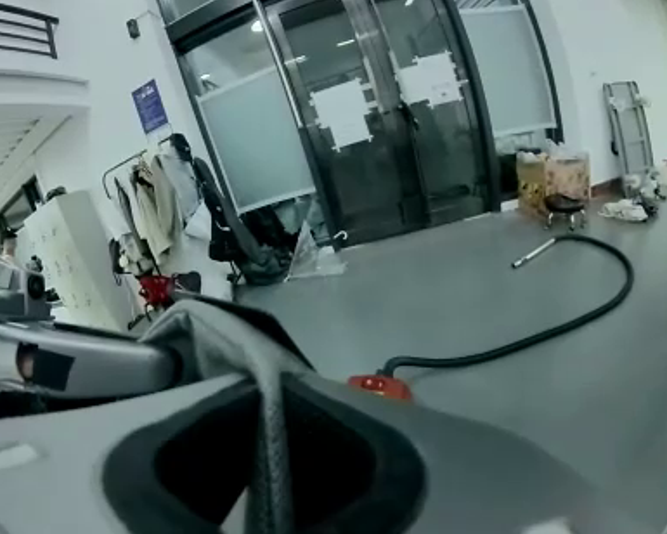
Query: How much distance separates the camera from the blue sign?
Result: 173 centimetres.
